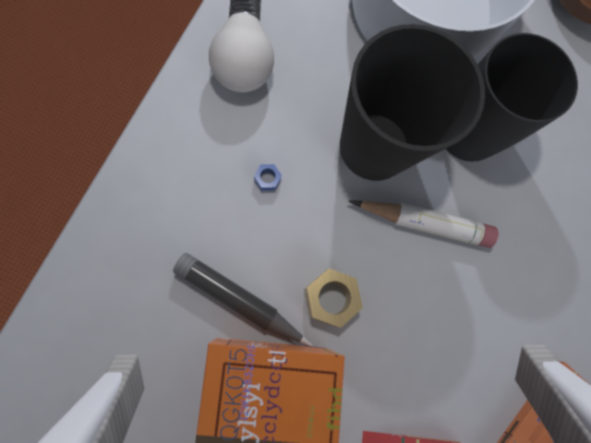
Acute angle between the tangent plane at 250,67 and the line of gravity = 41 degrees
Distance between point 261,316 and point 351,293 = 69mm
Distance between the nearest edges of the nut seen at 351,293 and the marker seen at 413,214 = 55mm
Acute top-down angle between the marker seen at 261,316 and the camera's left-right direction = 32 degrees
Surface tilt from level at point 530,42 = 90 degrees
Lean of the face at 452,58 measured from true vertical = 7 degrees
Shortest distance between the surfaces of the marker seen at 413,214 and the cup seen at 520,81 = 53mm
